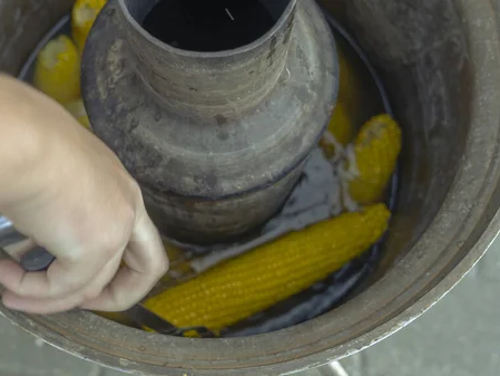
What's the camera depth reading for the yellow corn cob located at (270, 271)? -> The yellow corn cob located at (270, 271) appears at a camera distance of 27.0 in.
From the camera, how far is the point at (38, 298)? -> The distance between the lens and the point at (38, 298) is 21.0 in.
What is the depth value of the point at (410, 269)? -> The distance from the camera to the point at (410, 269) is 22.6 in.
